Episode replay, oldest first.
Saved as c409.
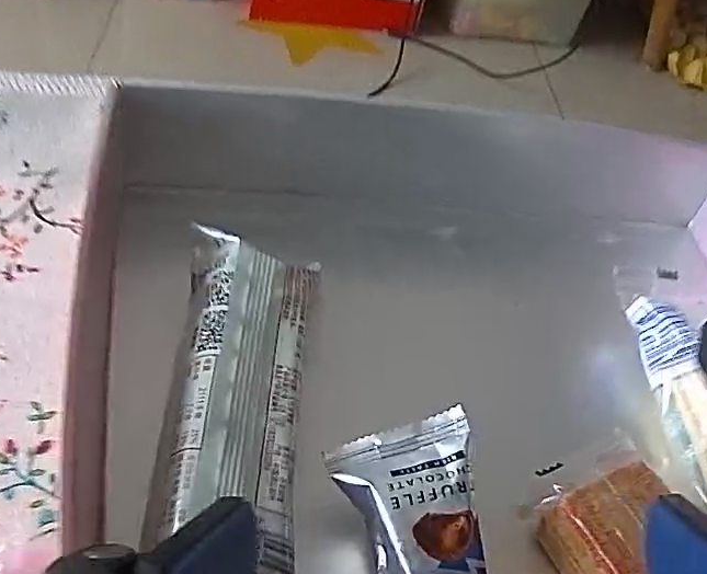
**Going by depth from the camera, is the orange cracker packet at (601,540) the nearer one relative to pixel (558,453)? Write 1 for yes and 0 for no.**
1

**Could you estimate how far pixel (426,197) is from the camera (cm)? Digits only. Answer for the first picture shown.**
30.9

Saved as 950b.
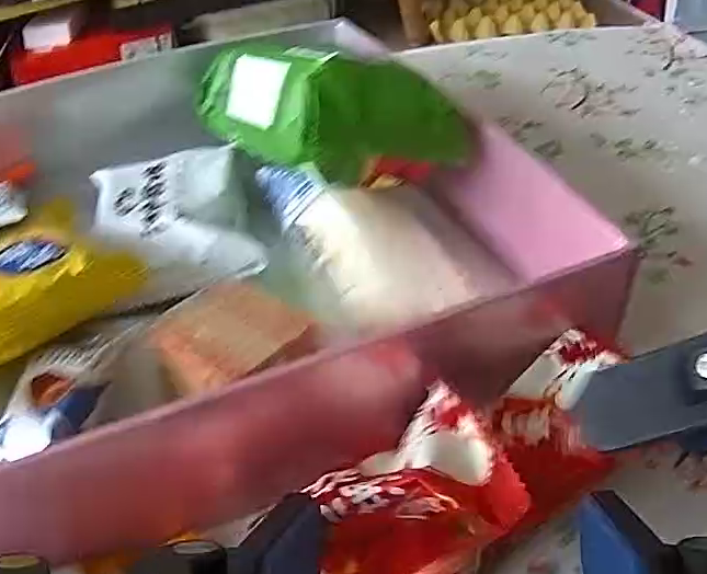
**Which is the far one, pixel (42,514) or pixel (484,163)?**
pixel (484,163)

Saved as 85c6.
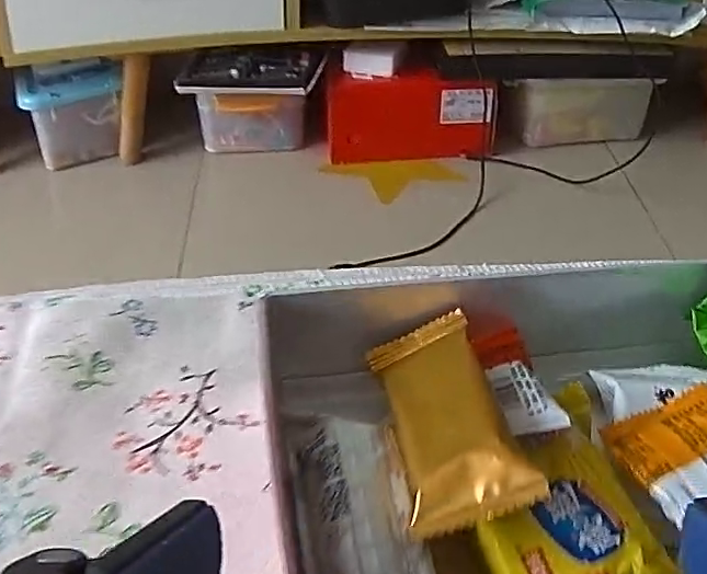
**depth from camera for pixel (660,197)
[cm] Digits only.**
104.4

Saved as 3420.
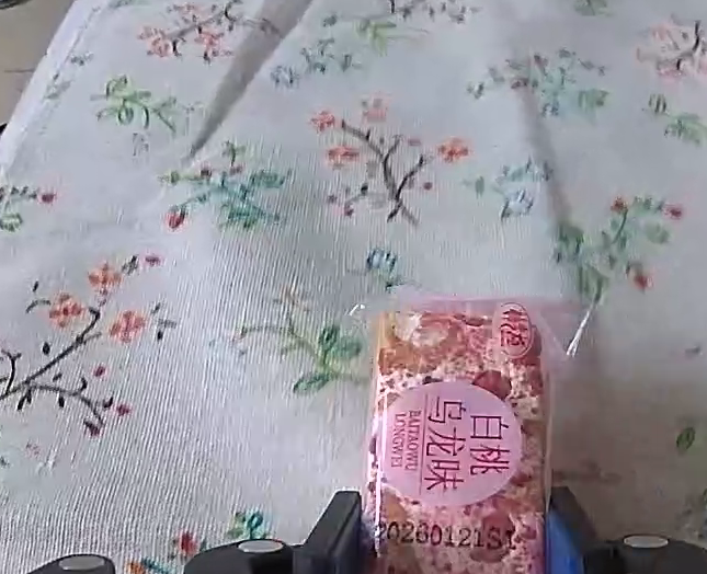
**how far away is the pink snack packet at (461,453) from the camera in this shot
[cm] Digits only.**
13.5

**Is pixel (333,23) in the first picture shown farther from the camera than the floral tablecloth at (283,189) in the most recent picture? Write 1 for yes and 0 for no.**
1

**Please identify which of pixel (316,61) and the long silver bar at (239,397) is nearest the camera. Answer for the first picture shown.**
long silver bar at (239,397)

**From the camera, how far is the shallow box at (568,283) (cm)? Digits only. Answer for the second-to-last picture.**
32.2

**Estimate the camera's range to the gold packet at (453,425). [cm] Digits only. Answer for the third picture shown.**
25.6

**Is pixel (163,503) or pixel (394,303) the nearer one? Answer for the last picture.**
pixel (163,503)

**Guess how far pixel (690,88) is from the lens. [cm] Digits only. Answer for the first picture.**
113.4

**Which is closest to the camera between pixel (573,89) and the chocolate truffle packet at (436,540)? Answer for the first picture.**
chocolate truffle packet at (436,540)

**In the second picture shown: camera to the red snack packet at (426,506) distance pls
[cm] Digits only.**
16.0

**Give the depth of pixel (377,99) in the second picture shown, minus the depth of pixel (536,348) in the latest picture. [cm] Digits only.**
10.7

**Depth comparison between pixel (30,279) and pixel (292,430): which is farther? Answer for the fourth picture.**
pixel (30,279)

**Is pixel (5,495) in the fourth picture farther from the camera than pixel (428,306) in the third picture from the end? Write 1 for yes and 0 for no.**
0

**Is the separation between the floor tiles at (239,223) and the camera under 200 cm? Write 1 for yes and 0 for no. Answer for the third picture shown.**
1

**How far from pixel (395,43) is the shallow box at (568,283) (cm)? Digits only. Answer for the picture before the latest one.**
78.5

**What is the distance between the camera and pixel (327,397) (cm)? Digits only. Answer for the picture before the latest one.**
31.3

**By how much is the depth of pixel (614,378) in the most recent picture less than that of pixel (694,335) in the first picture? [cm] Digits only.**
6.0

